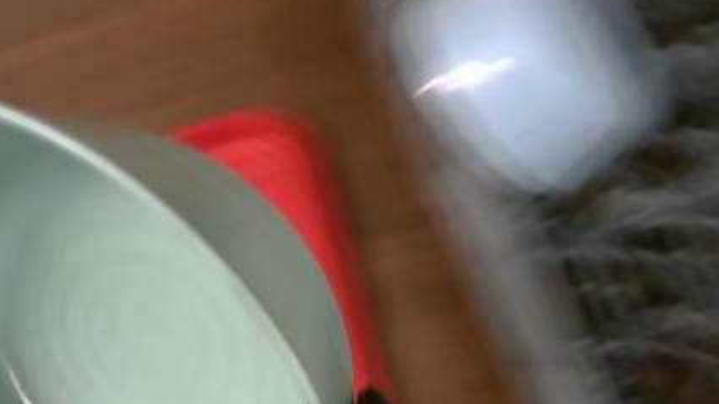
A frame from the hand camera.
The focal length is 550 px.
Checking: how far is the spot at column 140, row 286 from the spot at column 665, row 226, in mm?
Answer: 287
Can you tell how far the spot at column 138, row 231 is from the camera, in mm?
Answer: 126
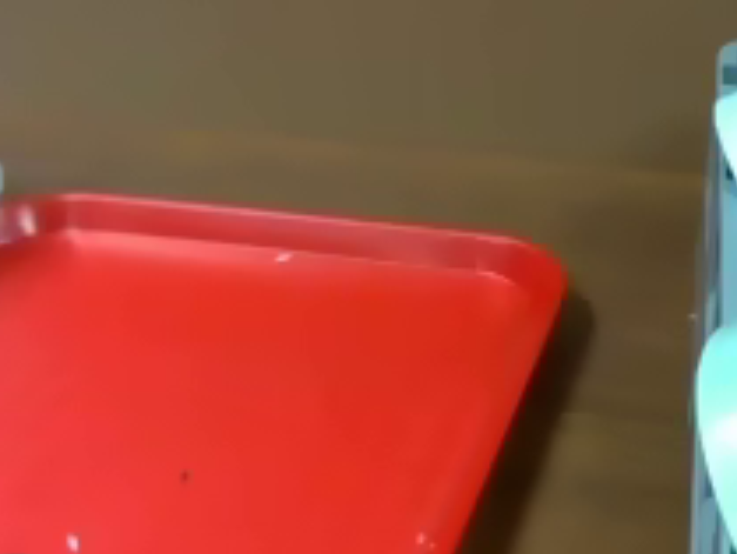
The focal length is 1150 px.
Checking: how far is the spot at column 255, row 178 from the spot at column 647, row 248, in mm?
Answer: 224
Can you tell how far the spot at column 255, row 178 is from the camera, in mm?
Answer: 646
